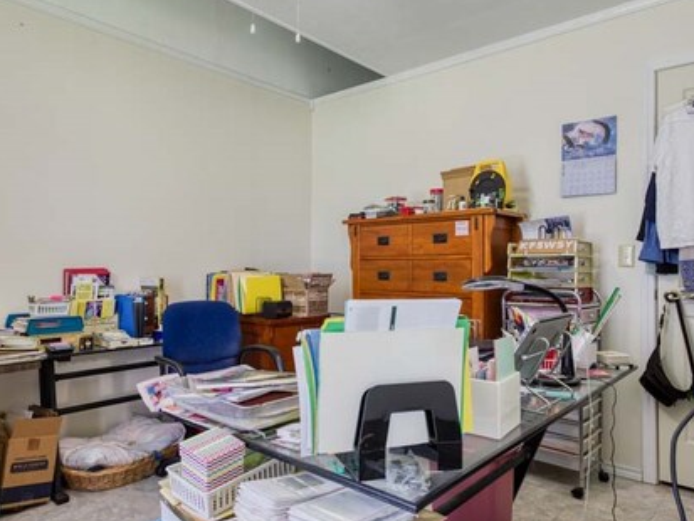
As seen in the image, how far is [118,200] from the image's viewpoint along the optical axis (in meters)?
3.18

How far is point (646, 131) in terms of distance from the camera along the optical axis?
292 cm

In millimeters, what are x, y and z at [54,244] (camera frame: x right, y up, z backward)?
(-1766, 97, -2869)

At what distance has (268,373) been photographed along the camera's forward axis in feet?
5.65

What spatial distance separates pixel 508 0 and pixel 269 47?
2069 millimetres

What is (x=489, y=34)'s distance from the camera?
3.33 meters

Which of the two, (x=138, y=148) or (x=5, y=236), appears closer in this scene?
(x=5, y=236)

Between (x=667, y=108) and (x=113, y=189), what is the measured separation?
3363 millimetres

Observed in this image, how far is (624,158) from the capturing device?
3.01 m

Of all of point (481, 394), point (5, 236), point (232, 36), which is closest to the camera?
point (481, 394)

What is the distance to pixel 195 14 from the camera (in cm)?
360

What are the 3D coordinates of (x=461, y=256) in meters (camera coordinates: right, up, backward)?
(0.71, 0.03, -3.15)

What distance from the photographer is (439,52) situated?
3.60 m

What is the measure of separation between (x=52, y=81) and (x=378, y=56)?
2.20 m

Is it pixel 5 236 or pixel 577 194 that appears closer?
pixel 5 236

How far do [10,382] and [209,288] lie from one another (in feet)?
4.57

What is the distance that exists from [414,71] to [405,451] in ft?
10.9

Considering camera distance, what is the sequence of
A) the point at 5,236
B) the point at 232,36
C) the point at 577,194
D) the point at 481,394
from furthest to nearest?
the point at 232,36
the point at 577,194
the point at 5,236
the point at 481,394

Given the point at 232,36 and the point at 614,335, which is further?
the point at 232,36

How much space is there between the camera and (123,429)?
300 cm

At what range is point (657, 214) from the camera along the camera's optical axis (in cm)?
280

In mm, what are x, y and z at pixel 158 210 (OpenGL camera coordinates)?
(-1336, 352, -3409)

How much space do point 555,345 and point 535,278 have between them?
3.86 ft
